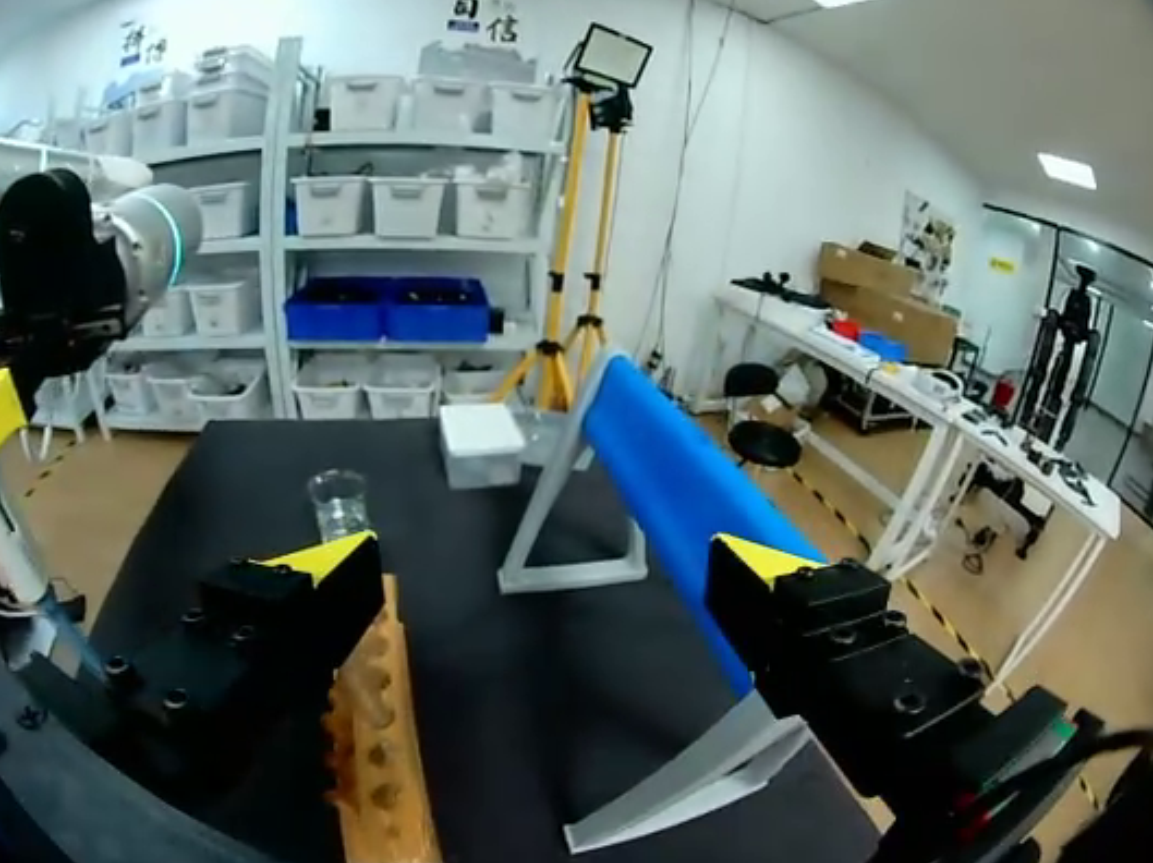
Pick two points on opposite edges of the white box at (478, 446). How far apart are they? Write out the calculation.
Real span ≈ 10.7 cm
Edge pixels: (444, 448), (524, 444)
Span in the image = √((524 − 444)² + (448 − 444)²) = 80 px
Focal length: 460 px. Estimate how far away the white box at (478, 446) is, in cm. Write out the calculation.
Distance = focal length × real span ÷ span in the image = 460 × 10.7 ÷ 80 = 61.5 cm
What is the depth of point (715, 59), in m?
2.12
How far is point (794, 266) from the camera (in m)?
2.85
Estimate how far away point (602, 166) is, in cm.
222.0
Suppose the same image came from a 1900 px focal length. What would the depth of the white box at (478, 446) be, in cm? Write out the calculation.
Distance = focal length × real span ÷ span in the image = 1900 × 10.7 ÷ 80 = 254.1 cm
